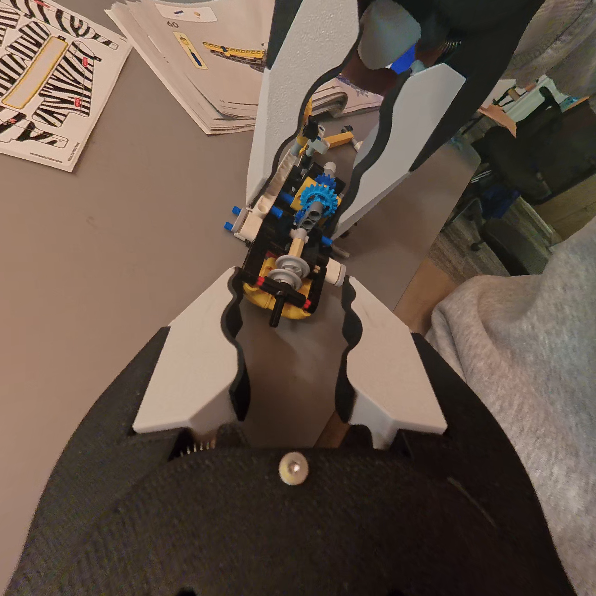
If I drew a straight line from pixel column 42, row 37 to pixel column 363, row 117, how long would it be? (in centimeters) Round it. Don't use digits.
thirty-two centimetres
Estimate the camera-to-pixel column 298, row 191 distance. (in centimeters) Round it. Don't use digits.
fifteen centimetres
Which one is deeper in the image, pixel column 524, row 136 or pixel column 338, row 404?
pixel column 524, row 136
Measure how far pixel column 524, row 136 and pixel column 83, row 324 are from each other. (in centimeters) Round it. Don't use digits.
two hundred sixty-six centimetres
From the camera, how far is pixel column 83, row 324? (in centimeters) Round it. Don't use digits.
eleven centimetres
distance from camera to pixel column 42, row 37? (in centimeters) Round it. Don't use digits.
sixteen centimetres
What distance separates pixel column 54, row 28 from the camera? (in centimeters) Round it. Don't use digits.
seventeen centimetres
